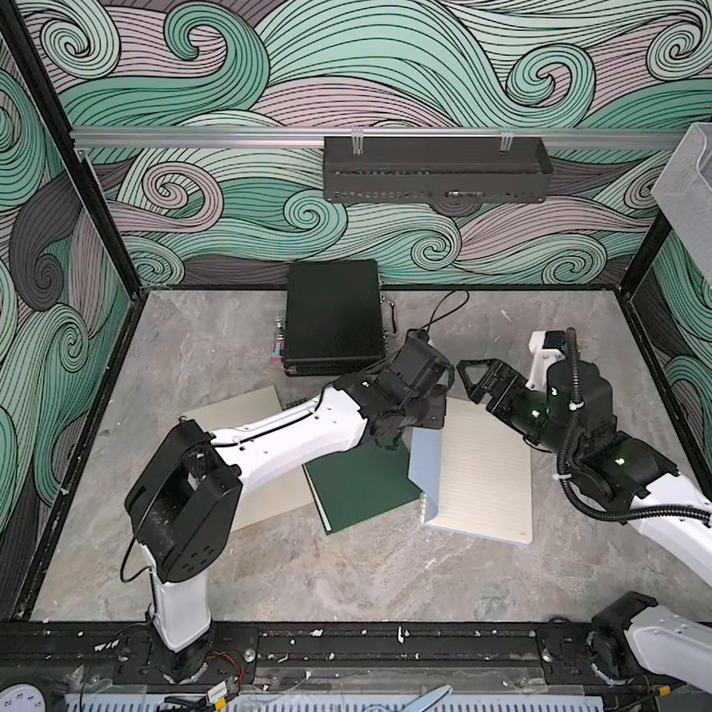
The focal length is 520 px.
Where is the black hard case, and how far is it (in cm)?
(331, 307), 118.1 cm
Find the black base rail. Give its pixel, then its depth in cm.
(568, 645), 75.6 cm
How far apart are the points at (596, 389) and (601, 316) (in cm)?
70.0
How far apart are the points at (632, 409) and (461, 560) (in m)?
0.47
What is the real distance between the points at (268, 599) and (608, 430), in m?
0.57
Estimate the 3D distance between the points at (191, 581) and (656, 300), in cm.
112.2
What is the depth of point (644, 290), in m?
1.22
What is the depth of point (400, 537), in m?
0.86
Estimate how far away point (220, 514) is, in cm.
46.0
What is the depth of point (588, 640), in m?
0.76
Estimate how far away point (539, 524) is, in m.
0.88
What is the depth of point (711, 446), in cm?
99.0
